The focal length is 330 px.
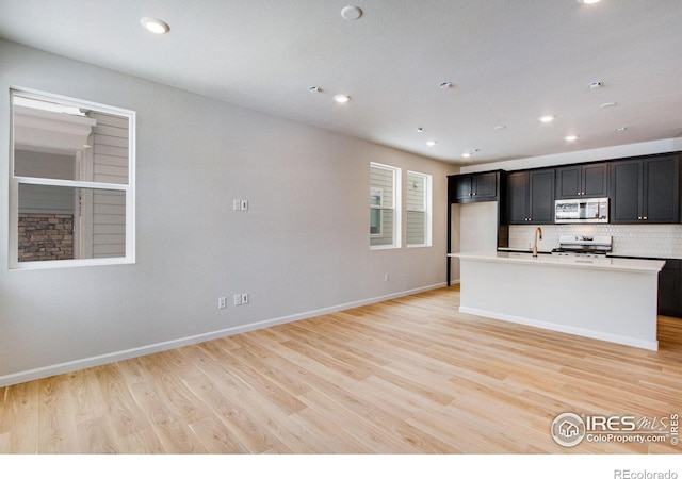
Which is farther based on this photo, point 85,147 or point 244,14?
point 85,147

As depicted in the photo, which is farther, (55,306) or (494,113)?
(494,113)

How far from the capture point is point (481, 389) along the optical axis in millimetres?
2604

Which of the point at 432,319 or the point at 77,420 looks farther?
the point at 432,319

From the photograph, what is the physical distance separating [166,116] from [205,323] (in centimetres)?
228

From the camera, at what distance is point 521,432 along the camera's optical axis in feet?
6.69

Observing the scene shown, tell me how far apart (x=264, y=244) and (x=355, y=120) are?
2072mm

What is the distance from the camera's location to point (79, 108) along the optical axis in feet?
9.96

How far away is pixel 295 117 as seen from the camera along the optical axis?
4.34 m

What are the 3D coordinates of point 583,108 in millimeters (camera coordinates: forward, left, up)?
(3875, -2883, 1565)

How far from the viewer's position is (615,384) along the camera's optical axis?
268cm

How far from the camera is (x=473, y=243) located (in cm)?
743

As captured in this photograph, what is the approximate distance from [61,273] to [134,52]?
2013 mm

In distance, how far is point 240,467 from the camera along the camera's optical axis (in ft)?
5.71

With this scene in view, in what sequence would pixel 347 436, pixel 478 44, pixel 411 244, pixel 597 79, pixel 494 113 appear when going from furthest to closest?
1. pixel 411 244
2. pixel 494 113
3. pixel 597 79
4. pixel 478 44
5. pixel 347 436

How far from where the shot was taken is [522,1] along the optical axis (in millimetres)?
2092

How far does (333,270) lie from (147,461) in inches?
135

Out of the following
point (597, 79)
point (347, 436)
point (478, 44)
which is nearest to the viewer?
point (347, 436)

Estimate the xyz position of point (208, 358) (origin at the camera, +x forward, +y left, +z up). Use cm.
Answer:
(323, 132, -118)

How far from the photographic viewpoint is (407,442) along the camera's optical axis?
1951 mm

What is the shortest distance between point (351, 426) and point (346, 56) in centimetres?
287

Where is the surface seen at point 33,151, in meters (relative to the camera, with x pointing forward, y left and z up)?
(2.87, 2.71, 0.78)

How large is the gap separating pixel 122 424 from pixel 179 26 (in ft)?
9.20
